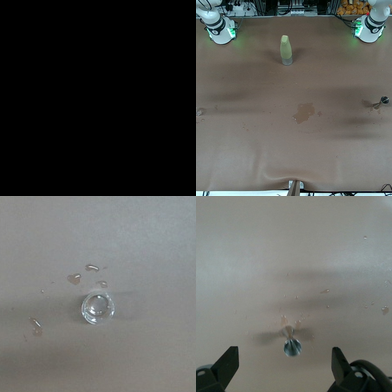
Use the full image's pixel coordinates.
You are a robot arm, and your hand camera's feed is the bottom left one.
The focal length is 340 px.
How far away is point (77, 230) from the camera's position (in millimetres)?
571

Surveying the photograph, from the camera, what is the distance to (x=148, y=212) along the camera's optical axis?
22.45 inches

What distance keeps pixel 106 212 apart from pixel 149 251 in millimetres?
98

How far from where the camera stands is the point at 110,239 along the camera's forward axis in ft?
1.881

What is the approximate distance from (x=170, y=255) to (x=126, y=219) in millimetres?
97

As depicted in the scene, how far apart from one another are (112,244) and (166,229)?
0.096 meters

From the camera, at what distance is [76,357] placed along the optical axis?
1.942ft

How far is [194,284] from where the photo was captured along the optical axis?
583mm

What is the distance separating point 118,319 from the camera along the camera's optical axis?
58.7cm

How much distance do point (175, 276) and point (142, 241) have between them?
0.083 metres

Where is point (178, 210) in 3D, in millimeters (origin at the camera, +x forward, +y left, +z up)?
(571, -135, 141)

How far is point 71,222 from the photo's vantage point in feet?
1.867

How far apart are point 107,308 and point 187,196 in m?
0.233

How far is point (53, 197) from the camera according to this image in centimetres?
56.4

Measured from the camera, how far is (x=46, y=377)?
1.950 ft

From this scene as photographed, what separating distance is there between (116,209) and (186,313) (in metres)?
0.216

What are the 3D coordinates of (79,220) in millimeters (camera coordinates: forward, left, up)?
(569, 32, 123)

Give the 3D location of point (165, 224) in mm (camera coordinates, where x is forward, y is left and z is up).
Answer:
(573, -115, 118)
